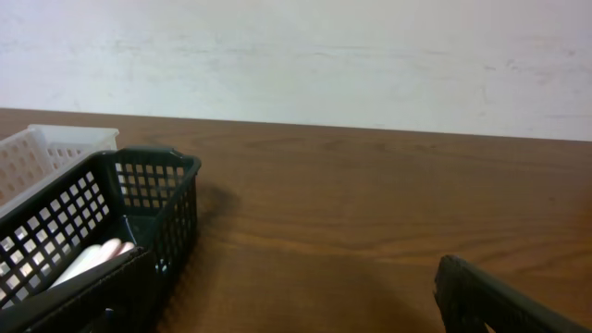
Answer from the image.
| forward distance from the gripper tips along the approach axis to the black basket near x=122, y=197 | 22.7 cm |
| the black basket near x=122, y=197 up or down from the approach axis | down |
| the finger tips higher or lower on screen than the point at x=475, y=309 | higher |
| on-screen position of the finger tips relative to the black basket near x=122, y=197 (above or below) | below |
